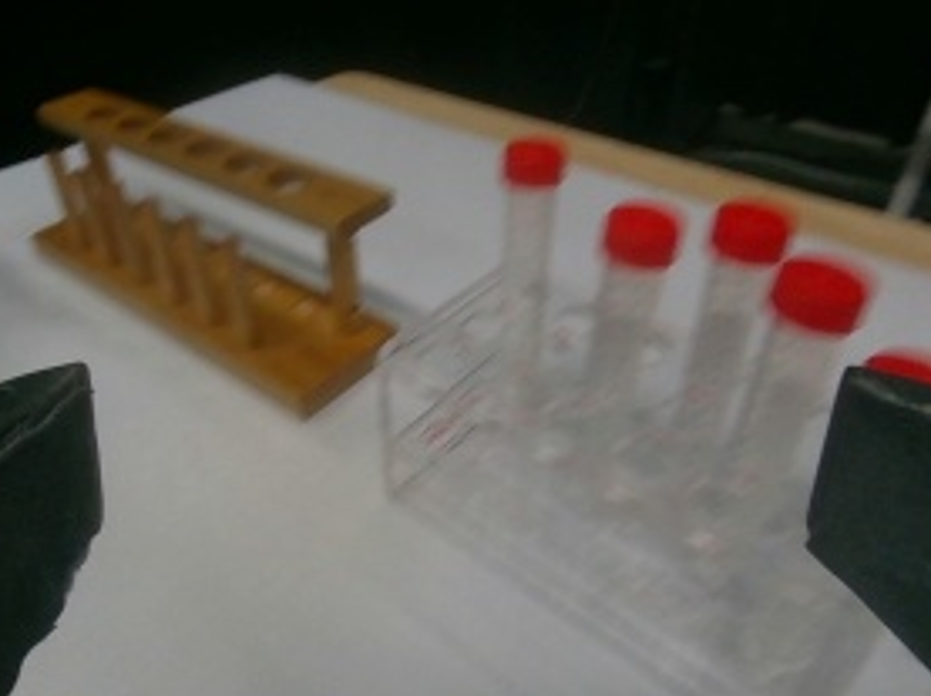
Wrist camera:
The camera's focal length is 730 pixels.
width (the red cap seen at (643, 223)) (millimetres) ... 19
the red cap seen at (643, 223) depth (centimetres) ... 19.5
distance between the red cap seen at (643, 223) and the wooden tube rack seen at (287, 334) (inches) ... 7.7
